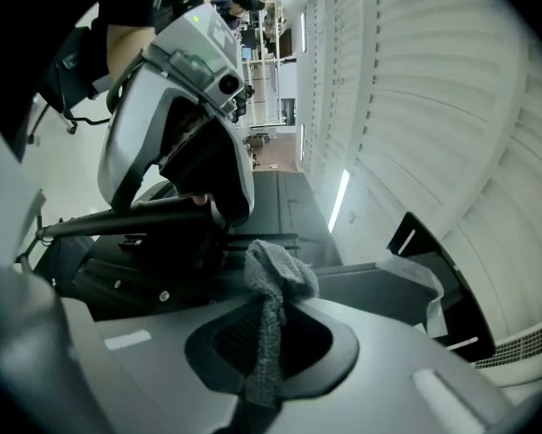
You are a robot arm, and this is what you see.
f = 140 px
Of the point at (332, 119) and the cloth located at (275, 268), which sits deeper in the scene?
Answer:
the point at (332, 119)
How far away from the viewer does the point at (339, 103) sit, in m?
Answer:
approx. 2.25 meters
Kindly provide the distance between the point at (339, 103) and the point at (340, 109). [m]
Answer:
approx. 0.18 meters
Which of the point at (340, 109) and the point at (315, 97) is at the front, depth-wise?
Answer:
the point at (340, 109)
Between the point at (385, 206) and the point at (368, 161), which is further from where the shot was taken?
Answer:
the point at (368, 161)
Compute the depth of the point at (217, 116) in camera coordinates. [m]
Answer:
approx. 0.11 meters
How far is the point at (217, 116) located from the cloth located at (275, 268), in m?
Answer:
approx. 0.14 meters
